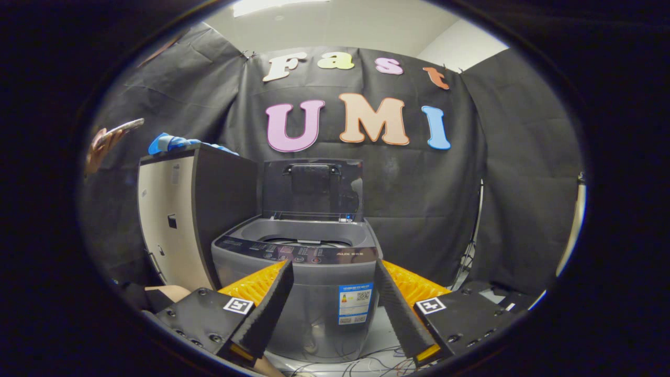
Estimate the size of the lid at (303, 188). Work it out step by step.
True span ≈ 33.2 cm
Edge pixels: (262, 187), (362, 191)
Span in the image = √((362 − 262)² + (191 − 187)²) = 100 px
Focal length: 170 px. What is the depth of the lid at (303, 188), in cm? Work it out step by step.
Distance = focal length × true span / span in the image = 170 × 33.2 / 100 = 56.4 cm
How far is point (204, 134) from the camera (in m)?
0.577
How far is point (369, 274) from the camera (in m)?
0.259
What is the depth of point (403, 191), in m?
0.730
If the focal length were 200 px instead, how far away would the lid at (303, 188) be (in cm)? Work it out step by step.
Distance = focal length × true span / span in the image = 200 × 33.2 / 100 = 66.4 cm
